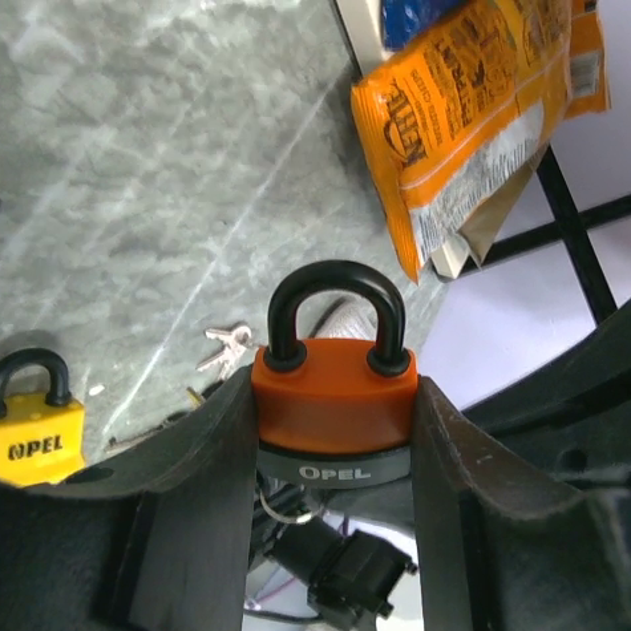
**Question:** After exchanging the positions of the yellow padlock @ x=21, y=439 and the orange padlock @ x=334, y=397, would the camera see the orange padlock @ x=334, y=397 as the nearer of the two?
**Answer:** no

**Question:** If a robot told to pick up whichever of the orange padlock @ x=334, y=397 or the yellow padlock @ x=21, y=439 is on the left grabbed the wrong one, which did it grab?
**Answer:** the orange padlock

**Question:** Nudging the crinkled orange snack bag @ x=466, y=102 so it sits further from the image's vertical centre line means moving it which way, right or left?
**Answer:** right

